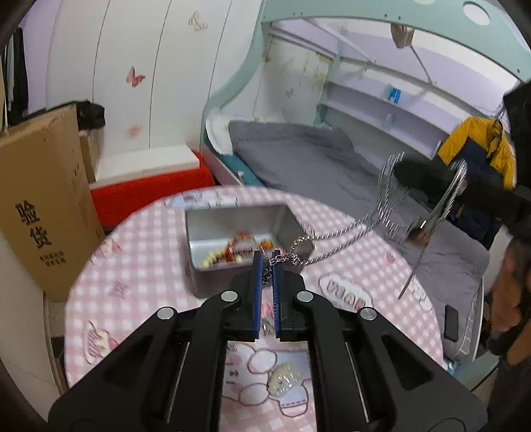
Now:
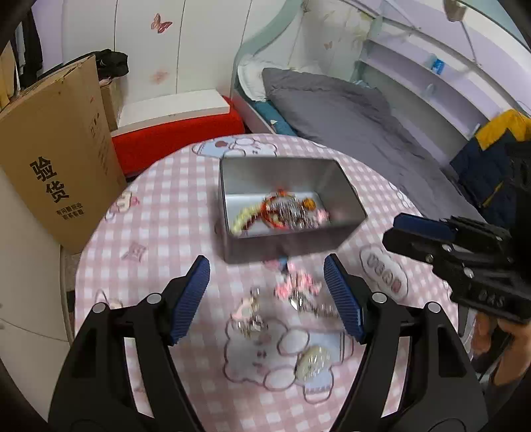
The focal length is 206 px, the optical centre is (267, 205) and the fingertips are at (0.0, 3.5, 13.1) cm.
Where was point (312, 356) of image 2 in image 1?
[281, 373]
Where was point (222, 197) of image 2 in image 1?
[187, 243]
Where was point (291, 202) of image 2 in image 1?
[251, 244]
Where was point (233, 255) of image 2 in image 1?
[201, 290]
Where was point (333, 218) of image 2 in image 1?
[289, 254]
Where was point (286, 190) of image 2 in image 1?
[247, 234]
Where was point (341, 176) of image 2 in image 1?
[289, 217]
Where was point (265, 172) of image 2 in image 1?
[226, 220]
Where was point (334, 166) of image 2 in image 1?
[284, 209]
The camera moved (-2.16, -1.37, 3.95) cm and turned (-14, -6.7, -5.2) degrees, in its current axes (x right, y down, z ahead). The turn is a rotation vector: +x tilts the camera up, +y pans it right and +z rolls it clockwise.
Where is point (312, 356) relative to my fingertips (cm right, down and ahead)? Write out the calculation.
In image 1: (281, 373)
Lens distortion: too large to triangulate
Depth by eye: about 15.6 cm
Right of the camera: about 4.4 cm
Down from the camera: about 14.7 cm
From the fingertips = (right, down, depth) - fingertips = (4.4, 14.7, 15.6) - (0.0, 3.5, 13.1) = (4.4, 11.2, 2.5) cm
Would the fingertips close on that exact spot? no
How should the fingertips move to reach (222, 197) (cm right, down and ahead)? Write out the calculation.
In image 1: (187, 243)
Lens distortion: too large to triangulate
Depth by eye: about 17.3 cm
Right of the camera = (x - centre x) * depth / focal length = (222 - 267) * 17.3 / 206 = -3.8 cm
Down from the camera = (y - centre y) * depth / focal length = (197 - 205) * 17.3 / 206 = -0.7 cm
From the fingertips = (right, down, depth) - fingertips = (-3.8, -0.7, 17.3) - (0.0, 3.5, 13.1) = (-3.8, -4.2, 4.2) cm
Would the fingertips close on that exact spot? no
